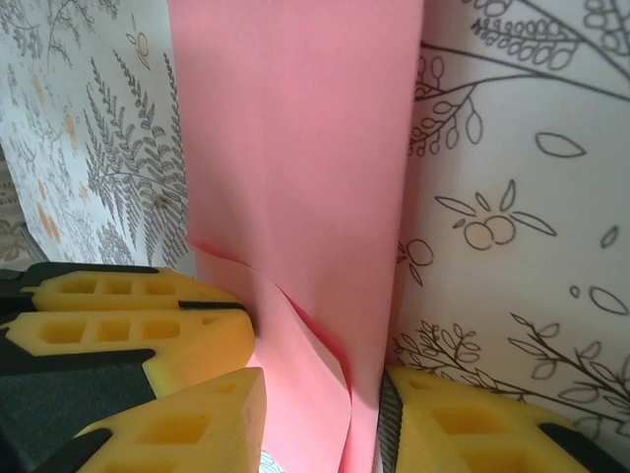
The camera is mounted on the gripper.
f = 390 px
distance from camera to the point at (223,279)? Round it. 0.14 meters from the camera.
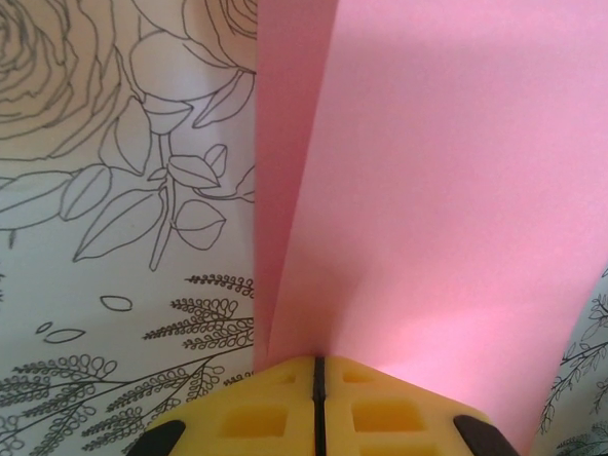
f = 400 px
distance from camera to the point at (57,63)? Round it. 0.06 meters from the camera.
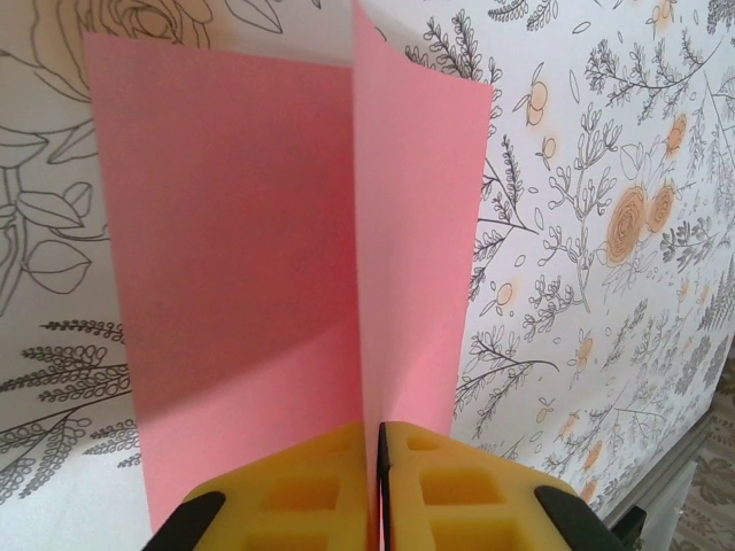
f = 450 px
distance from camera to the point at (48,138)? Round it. 0.07 meters from the camera.
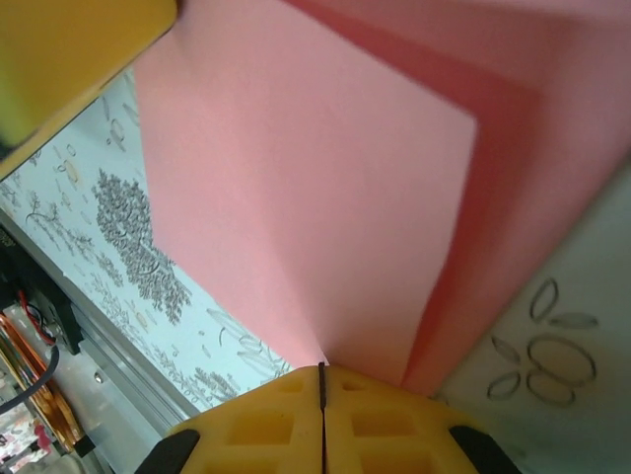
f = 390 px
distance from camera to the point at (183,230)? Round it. 0.11 meters from the camera.
